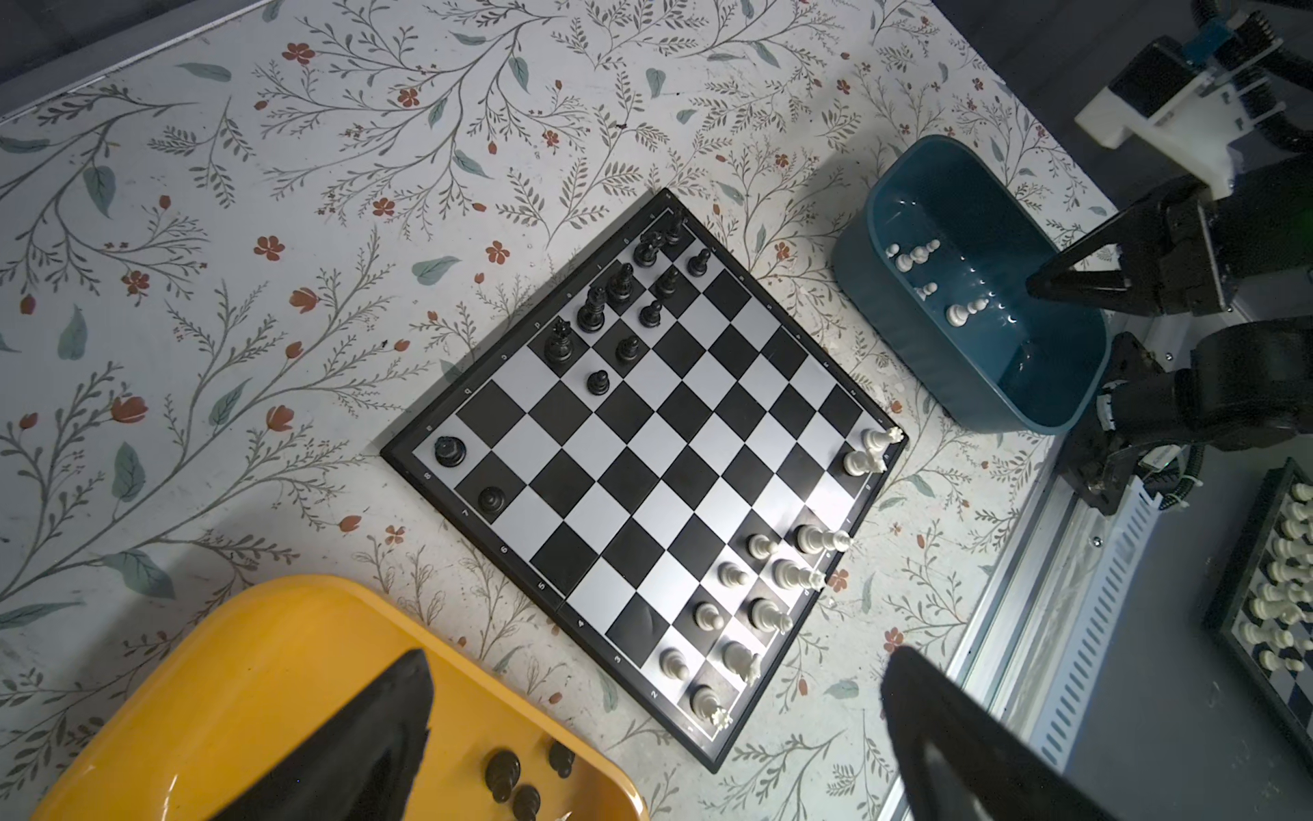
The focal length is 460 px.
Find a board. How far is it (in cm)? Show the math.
Pixel: (640, 477)
Opposite edges: (522, 319), (813, 606)
Apparent span = √((813 - 522)² + (606 - 319)²) = 409 px
True span ≈ 28.3 cm
Distance = focal length · true span / apparent span = 460 · 28.3 / 409 = 31.8 cm
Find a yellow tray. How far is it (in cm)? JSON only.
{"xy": [271, 665], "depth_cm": 25.5}
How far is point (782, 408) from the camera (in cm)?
36.3
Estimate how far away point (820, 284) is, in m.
0.419
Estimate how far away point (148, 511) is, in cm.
25.9
